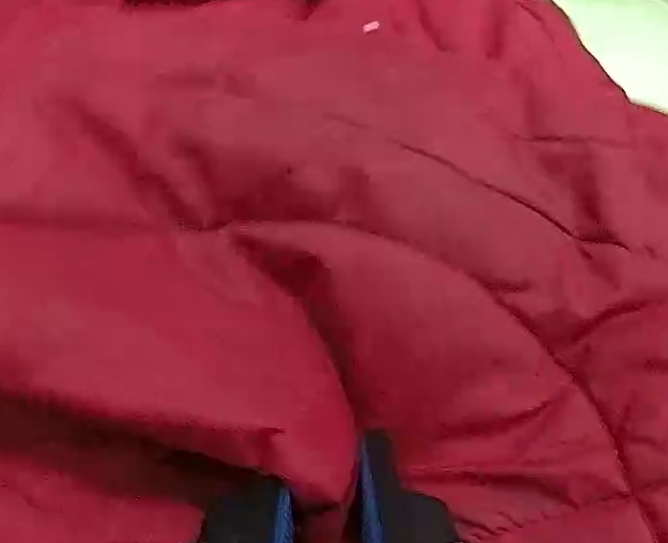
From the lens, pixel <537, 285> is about 137 mm away.
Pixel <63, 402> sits 99 mm from the camera.
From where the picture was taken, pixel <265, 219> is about 137 mm away.
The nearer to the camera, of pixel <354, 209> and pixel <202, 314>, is pixel <202, 314>.
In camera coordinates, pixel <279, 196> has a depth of 137 mm.
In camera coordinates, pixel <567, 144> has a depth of 168 mm.
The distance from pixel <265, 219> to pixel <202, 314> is 32 mm.
